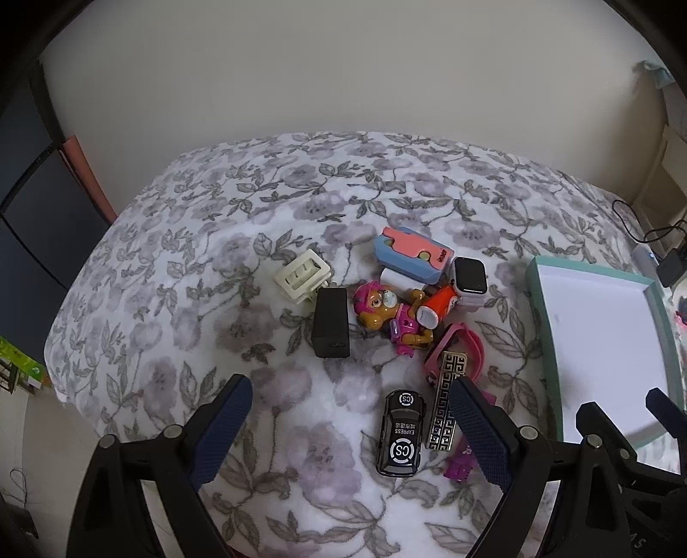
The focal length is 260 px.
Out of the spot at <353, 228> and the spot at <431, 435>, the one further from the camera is the spot at <353, 228>.
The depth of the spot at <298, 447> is 7.7 in.
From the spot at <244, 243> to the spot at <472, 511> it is 15.5 in.
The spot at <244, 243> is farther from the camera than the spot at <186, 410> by 4.4 in.
